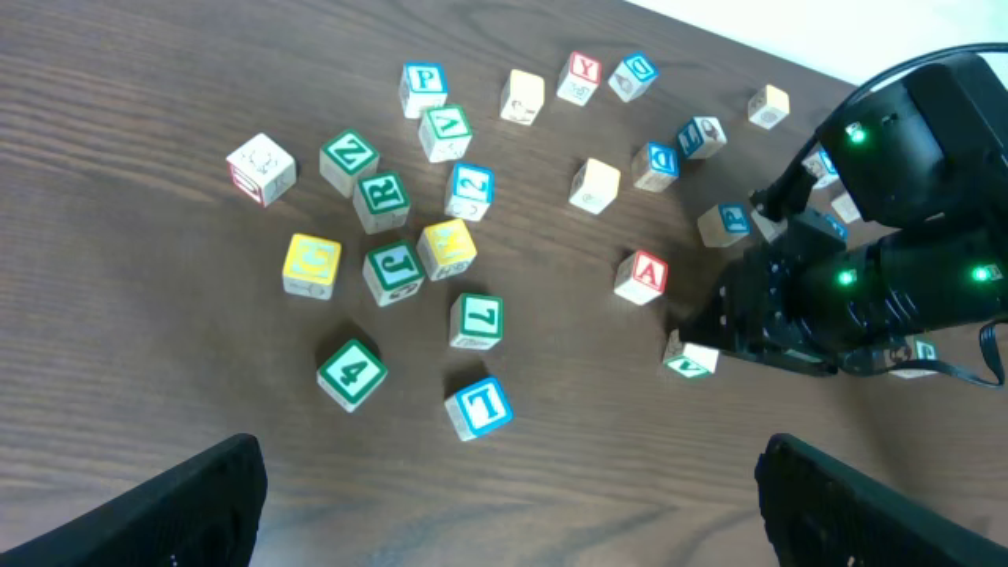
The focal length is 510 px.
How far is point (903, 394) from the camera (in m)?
0.499
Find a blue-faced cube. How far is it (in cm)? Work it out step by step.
Pixel: (635, 73)
Opposite edges: (616, 93), (650, 60)
Apparent span = √((650 − 616)² + (93 − 60)²) = 47 px
Physical span ≈ 4.4 cm
Distance from the camera = focal length × physical span / apparent span = 510 × 4.4 / 47 = 47.7 cm
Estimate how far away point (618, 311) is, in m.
0.423
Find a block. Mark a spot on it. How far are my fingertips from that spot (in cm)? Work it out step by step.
Where the fingertips would meet: at (502, 465), depth ≈ 9.5 cm
Block: at (260, 164), depth ≈ 33.4 cm
Ahead = object depth − fingertip depth = 33.4 − 9.5 = 23.9 cm
Right of the fingertips ≈ -16.1 cm
Down from the fingertips ≈ -11.3 cm
Total distance = √(ahead² + right² + down²) = √(23.9² + (-16.1)² + (-11.3)²) = 31.0 cm
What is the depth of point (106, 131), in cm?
33.9
